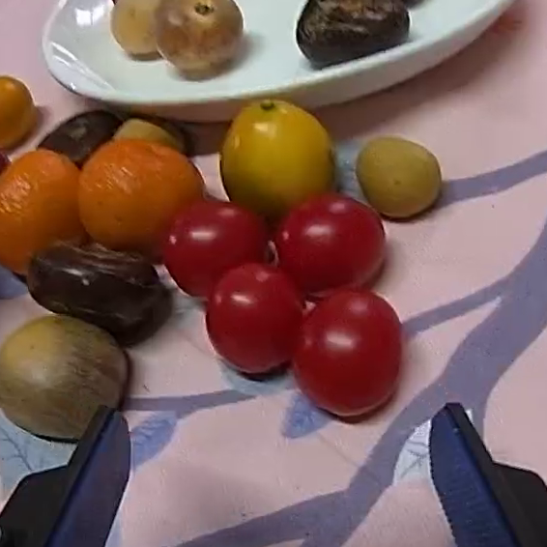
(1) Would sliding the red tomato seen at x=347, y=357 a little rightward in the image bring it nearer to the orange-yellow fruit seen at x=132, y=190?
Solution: no
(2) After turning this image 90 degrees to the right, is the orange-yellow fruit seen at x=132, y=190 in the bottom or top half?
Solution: top
